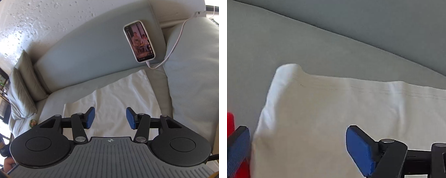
Prompt: Measure how far the flat white folded cloth seen at (377, 123) and pixel (376, 22) are from each other.
Response: about 20 centimeters

Prompt: From the camera, how far is pixel (269, 129)?
Response: about 28 centimeters

Prompt: In the actual world, pixel (251, 133) is how far from pixel (228, 51)?
Response: about 14 centimeters

Prompt: What distance separates the flat white folded cloth seen at (377, 123) from the camera?
Response: about 34 centimeters

Prompt: Range to pixel (331, 40)?
Response: about 42 centimeters

